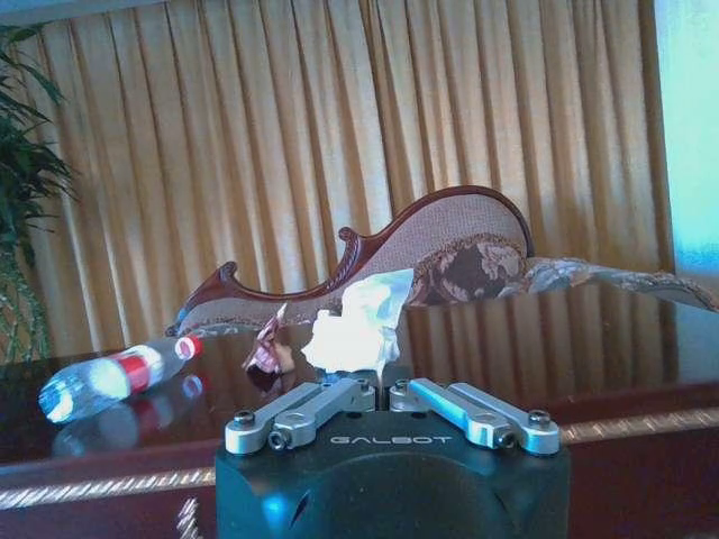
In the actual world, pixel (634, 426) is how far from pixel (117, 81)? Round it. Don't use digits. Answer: two hundred eighty-nine centimetres
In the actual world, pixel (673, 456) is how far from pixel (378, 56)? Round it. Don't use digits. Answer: two hundred forty-six centimetres
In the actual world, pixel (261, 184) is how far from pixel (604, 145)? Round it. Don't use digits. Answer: one hundred ninety-five centimetres
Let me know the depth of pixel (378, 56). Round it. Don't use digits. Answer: two hundred forty-two centimetres
